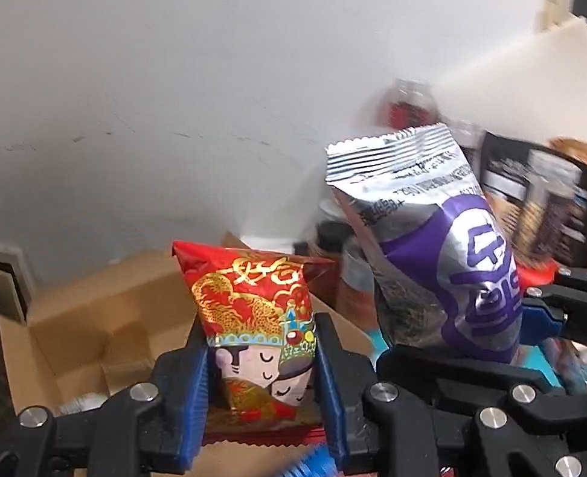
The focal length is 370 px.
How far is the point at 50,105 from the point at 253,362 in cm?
67.5

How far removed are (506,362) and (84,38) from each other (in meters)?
0.674

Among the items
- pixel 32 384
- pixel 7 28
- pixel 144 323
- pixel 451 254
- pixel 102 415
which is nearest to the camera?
pixel 102 415

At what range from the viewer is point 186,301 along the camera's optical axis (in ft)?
1.397

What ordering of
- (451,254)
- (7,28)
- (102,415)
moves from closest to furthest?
(102,415)
(451,254)
(7,28)

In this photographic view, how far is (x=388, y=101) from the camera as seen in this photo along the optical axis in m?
0.521

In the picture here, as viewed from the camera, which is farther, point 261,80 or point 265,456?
point 261,80

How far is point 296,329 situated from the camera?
9.9 cm

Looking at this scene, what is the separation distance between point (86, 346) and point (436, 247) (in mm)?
387

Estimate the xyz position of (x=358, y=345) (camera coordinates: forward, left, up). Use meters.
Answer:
(0.298, -0.055, -0.089)

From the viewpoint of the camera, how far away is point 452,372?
9.8cm

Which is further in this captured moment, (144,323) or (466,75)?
(466,75)

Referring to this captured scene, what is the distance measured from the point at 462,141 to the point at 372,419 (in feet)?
1.457

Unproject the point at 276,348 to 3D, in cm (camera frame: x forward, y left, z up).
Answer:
(9.6, 0.4, -2.9)

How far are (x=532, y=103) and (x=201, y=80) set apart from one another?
527mm

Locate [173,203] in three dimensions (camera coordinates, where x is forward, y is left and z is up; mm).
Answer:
(623, 209, 60)

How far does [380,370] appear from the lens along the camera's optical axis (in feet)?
0.375

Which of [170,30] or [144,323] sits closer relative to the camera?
[144,323]

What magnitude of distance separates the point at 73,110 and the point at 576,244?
0.811 metres

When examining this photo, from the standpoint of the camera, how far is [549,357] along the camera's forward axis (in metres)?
0.418

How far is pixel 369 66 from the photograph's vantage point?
49.8 centimetres

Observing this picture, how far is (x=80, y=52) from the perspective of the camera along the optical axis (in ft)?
1.614

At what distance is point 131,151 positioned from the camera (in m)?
0.579
